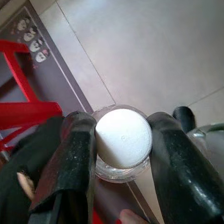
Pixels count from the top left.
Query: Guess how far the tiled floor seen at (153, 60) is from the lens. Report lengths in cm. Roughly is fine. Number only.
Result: 65
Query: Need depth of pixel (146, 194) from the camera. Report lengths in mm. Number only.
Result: 687
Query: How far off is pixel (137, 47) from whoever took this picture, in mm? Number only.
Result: 656
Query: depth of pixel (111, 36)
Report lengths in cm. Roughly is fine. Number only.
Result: 68
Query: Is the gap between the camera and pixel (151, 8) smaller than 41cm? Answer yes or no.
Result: no
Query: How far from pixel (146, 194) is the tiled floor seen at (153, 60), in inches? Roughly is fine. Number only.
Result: 19
